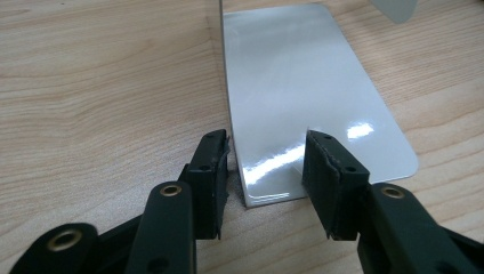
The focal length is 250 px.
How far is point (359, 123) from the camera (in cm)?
12.8
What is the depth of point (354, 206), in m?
0.070
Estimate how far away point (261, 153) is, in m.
0.117
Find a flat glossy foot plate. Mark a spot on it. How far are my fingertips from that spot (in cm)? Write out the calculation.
Where the fingertips would meet: at (263, 153), depth ≈ 11.4 cm
Flat glossy foot plate: at (297, 73), depth ≈ 14.5 cm
Forward = object depth - fingertip depth = 14.5 - 11.4 = 3.1 cm
Right of the fingertips ≈ 2.3 cm
Down from the fingertips ≈ -4.5 cm
Total distance = sqrt(forward^2 + right^2 + down^2) = sqrt(3.1^2 + 2.3^2 + (-4.5)^2) = 5.9 cm
